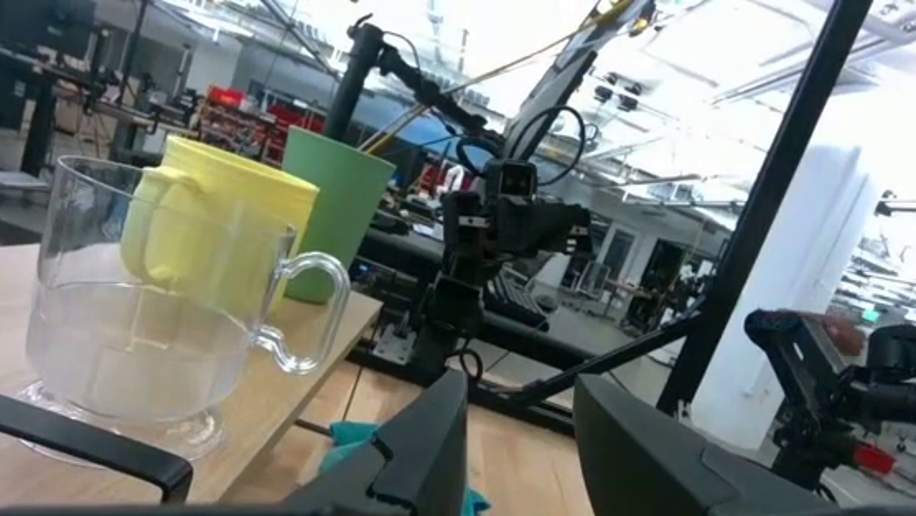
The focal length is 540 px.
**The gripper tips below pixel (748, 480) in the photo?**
No

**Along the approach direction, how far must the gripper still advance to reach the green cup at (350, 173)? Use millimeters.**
335 millimeters

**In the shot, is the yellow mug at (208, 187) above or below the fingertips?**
Above

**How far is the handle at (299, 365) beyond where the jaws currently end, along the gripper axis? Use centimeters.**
8.7 centimeters

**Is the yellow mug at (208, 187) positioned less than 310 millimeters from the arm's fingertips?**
Yes

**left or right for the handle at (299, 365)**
Left

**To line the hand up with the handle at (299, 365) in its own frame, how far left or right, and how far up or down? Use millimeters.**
Left 78 millimeters, down 37 millimeters

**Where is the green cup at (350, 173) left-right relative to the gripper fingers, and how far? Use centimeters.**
Left 11.0 centimeters

